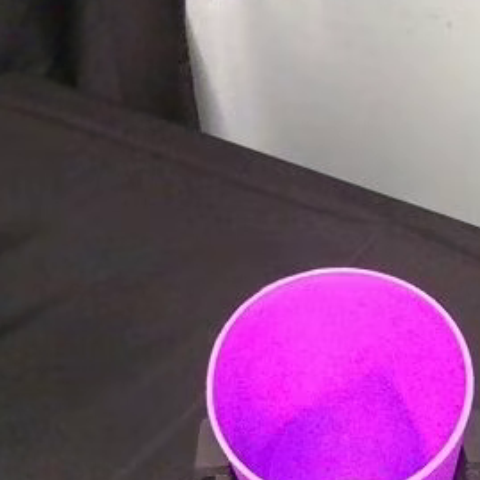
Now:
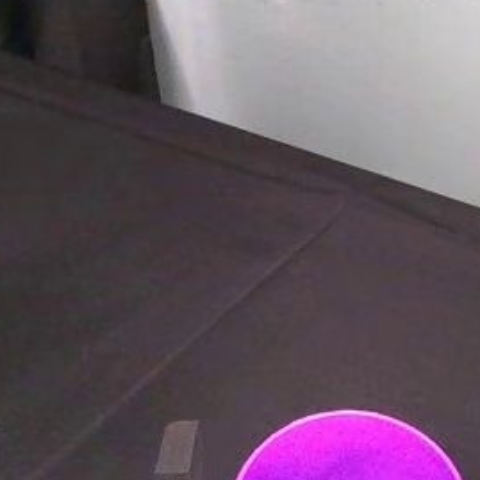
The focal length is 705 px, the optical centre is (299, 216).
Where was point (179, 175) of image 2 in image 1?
[222, 204]
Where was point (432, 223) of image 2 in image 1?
[463, 252]
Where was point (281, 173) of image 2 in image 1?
[318, 203]
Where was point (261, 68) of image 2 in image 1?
[293, 92]
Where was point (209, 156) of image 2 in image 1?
[250, 185]
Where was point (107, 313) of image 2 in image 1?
[162, 338]
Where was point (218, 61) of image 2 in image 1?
[251, 84]
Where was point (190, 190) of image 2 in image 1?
[233, 219]
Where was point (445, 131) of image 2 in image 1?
[472, 154]
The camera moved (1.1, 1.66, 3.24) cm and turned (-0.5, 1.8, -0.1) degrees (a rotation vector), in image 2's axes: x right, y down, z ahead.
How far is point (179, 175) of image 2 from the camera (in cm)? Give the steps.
Same point in image 1: (222, 204)
Lens distortion: small
With the camera's turn undone = (222, 204) rotated by (0.5, -1.8, 0.1) degrees = (200, 198)
Parallax in y = 198 − 175 = 23 px
Pixels from centre = 198 − 216 = -18 px
Depth = (focal length × move down − pixels from centre × move ahead) ÷ parallax = (705 × 1.66 − (-18) × 3.24) ÷ 23 = (1170.3 − (-58.32)) ÷ 23 = 1228.62 ÷ 23 = 53.4 cm
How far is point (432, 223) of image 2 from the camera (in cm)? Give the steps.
Same point in image 1: (463, 252)
Lens distortion: small
With the camera's turn undone = (463, 252) rotated by (0.5, -1.8, 0.1) degrees = (440, 246)
Parallax in y = 246 − 223 = 23 px
Pixels from centre = 246 − 216 = 30 px
Depth = (focal length × move down − pixels from centre × move ahead) ÷ parallax = (705 × 1.66 − 30 × 3.24) ÷ 23 = (1170.3 − 97.2) ÷ 23 = 1073.1 ÷ 23 = 46.7 cm
